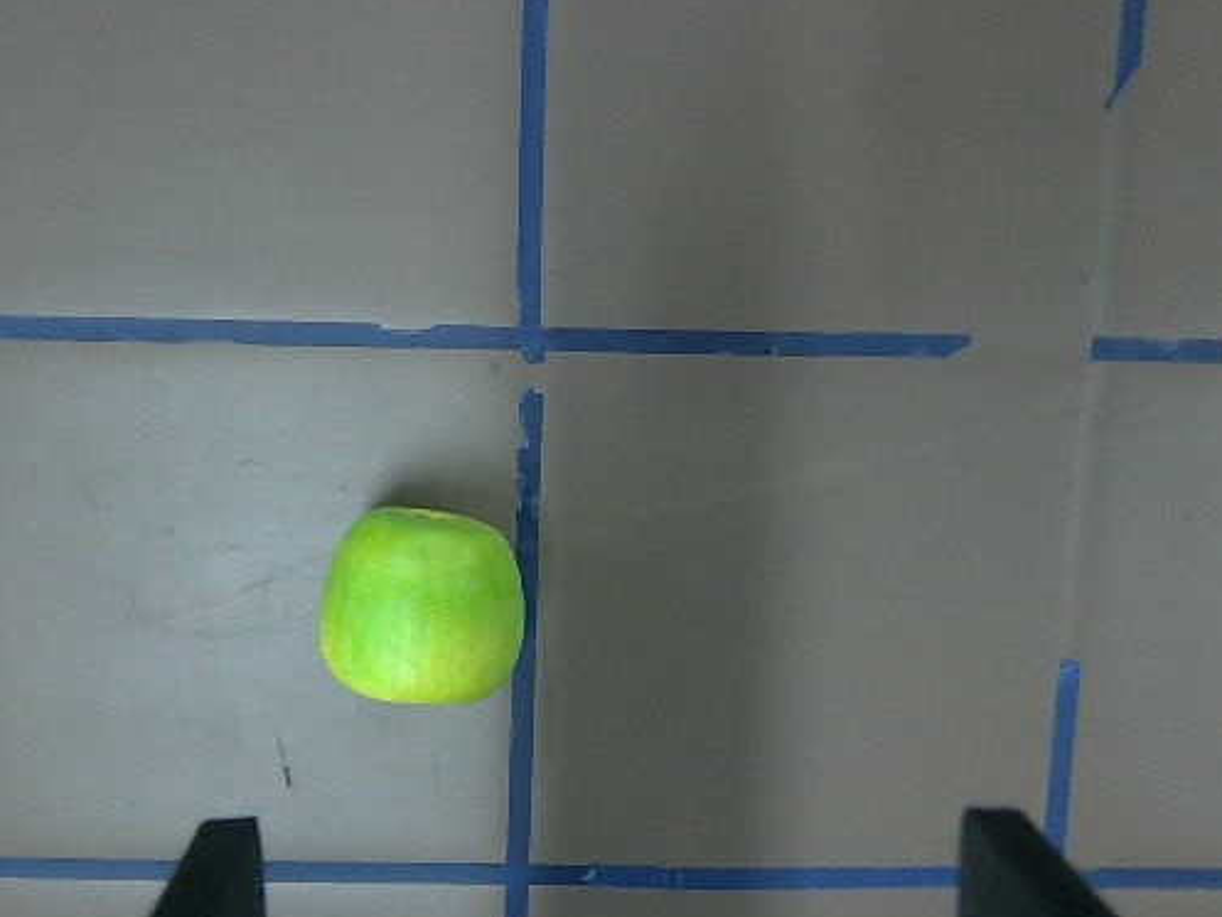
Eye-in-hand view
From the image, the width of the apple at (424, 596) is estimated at 77 millimetres.
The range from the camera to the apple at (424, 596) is 435 millimetres.
